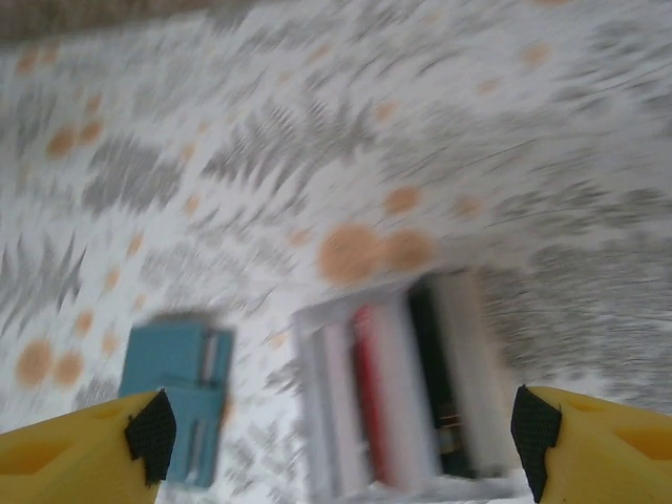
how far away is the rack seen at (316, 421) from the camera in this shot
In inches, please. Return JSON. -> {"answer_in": 9.5}
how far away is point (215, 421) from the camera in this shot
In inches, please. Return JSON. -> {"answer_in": 10.8}
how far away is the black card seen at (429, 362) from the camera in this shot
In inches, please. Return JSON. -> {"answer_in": 7.2}
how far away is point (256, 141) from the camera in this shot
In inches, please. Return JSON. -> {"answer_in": 14.1}
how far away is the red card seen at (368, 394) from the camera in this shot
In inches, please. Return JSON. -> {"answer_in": 8.0}
